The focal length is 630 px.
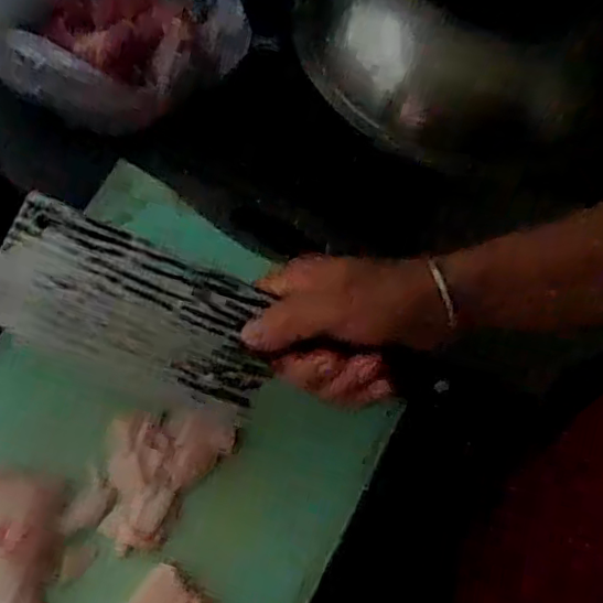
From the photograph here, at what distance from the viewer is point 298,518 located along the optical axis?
17.34 inches

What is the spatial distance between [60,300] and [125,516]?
0.171 meters

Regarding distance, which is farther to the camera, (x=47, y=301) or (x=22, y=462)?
(x=22, y=462)

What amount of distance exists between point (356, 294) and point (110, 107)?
0.926 feet

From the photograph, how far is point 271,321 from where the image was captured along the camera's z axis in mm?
359

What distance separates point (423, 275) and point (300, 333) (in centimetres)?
7.5

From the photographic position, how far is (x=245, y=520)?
44.0cm

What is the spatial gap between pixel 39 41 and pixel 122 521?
14.75 inches

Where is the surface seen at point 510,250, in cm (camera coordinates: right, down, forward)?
(11.7, -2.8, 38.1)

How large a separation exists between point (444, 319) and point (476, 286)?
3.7 centimetres

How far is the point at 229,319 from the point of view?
378mm

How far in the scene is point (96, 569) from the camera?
0.418 m

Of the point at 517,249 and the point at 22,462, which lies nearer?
the point at 517,249

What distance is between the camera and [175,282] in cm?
37.7

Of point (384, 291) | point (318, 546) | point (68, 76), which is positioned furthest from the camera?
point (68, 76)

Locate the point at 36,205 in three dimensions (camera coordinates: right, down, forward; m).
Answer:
(-0.165, -0.059, 0.376)

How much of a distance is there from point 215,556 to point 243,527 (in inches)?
1.07

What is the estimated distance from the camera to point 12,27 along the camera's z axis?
0.474m

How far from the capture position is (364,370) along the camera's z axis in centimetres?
36.9

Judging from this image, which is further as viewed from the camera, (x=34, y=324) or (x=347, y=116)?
(x=347, y=116)

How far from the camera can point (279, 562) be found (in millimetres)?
431

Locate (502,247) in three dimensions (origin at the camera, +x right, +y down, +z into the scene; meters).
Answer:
(0.112, -0.030, 0.382)

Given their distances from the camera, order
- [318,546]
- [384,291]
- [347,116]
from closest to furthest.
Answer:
[384,291], [318,546], [347,116]
